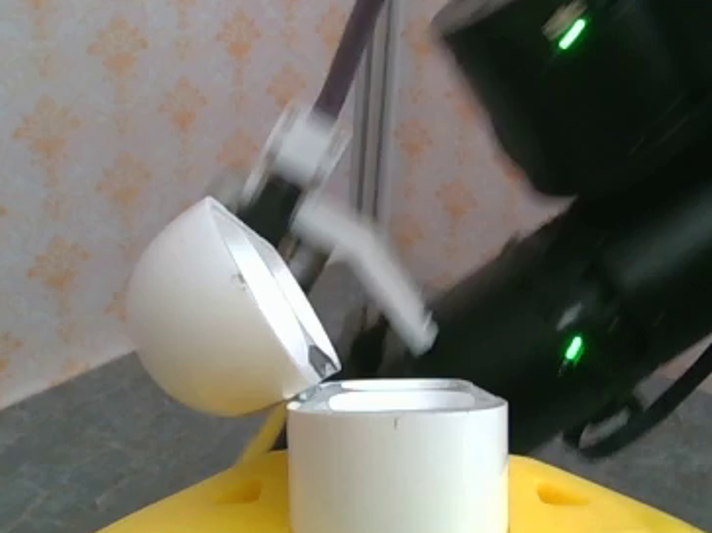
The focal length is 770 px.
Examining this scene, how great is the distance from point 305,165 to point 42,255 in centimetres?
54.1

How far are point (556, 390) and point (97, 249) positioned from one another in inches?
23.26

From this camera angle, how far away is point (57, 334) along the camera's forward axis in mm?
718

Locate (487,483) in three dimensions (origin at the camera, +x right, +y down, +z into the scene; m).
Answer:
(0.012, 0.020, 0.071)

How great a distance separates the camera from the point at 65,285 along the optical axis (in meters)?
0.708

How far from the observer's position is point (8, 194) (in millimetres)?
640

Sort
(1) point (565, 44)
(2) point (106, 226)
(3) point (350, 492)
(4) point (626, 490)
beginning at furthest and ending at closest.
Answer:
1. (2) point (106, 226)
2. (4) point (626, 490)
3. (1) point (565, 44)
4. (3) point (350, 492)

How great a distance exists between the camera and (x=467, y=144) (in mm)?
898

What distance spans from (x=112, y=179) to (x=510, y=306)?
57.1cm

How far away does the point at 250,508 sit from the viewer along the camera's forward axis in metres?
0.079

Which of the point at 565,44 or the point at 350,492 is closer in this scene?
the point at 350,492

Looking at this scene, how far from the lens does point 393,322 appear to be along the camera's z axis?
0.217 meters

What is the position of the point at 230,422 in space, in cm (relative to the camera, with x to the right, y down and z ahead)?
(-10.5, 13.0, 66.4)

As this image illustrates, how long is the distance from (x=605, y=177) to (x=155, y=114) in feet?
1.969

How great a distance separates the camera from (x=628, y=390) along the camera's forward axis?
0.730 ft

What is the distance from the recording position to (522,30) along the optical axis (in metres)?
0.181

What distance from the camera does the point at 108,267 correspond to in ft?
2.432

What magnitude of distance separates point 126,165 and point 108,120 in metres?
0.048

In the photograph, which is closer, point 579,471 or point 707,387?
point 579,471

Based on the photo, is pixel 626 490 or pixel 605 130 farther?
pixel 626 490

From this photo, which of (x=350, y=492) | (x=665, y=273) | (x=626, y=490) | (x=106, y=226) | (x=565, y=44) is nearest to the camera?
(x=350, y=492)

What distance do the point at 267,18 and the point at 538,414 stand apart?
26.39 inches

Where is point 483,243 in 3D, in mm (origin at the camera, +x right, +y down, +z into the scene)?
(154, -28, 925)
